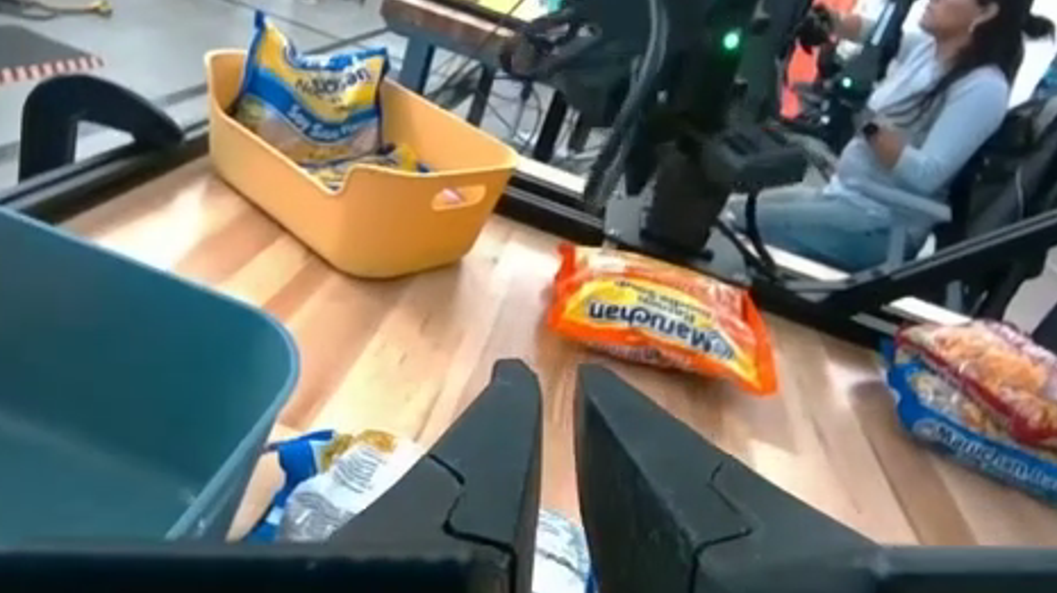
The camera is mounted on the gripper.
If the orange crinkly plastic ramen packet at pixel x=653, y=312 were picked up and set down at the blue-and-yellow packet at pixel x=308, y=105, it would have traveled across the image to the left.
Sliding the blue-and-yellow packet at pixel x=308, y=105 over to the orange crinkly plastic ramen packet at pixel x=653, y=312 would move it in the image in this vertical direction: down.
